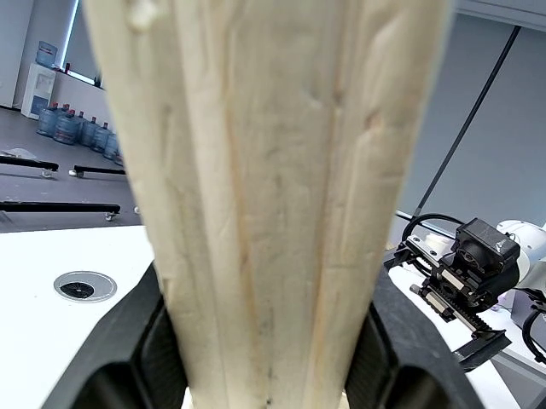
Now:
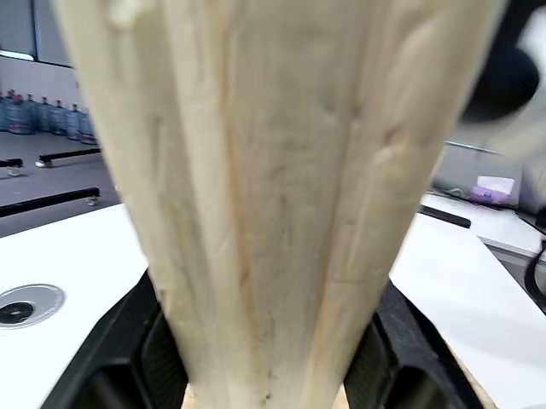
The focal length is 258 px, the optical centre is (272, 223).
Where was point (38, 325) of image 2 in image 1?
[96, 304]
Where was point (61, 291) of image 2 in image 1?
[114, 282]
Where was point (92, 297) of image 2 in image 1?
hidden
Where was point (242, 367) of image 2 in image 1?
moved
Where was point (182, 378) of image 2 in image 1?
on the gripper
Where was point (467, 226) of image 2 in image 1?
hidden
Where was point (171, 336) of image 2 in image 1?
on the gripper
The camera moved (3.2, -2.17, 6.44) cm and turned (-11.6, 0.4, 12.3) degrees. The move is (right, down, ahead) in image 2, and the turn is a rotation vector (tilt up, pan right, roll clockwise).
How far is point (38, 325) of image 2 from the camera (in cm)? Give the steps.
Same point in image 1: (96, 304)
Lens distortion: small
Corrected for the turn = (96, 304) rotated by (11.6, -0.4, -12.3) degrees = (118, 283)
Disparity in x = 118 - 38 = 80 px
Pixels from centre = 118 - 272 = -154 px
Depth = (focal length · move right - pixels from centre · move ahead) / disparity = (258 · 3.2 - (-154) · 6.44) / 80 = (825.6 - (-991.76)) / 80 = 1817.36 / 80 = 22.7 cm
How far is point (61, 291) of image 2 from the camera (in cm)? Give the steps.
Same point in image 1: (114, 282)
Lens distortion: small
Corrected for the turn = (114, 282) rotated by (11.6, -0.4, -12.3) degrees = (128, 260)
Disparity in x = 128 - 61 = 67 px
Pixels from centre = 128 - 272 = -144 px
Depth = (focal length · move right - pixels from centre · move ahead) / disparity = (258 · 3.2 - (-144) · 6.44) / 67 = (825.6 - (-927.36)) / 67 = 1752.96 / 67 = 26.2 cm
